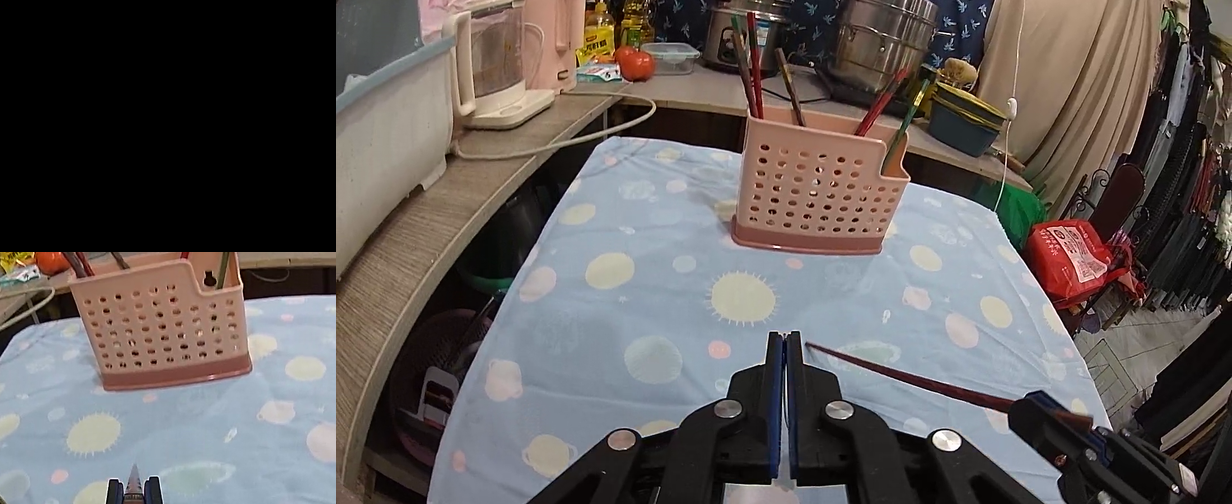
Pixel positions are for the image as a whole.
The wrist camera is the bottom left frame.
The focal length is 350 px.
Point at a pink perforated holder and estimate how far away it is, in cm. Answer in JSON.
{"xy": [166, 325], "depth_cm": 36.9}
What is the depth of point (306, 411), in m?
0.32
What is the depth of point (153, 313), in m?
0.36
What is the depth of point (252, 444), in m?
0.31
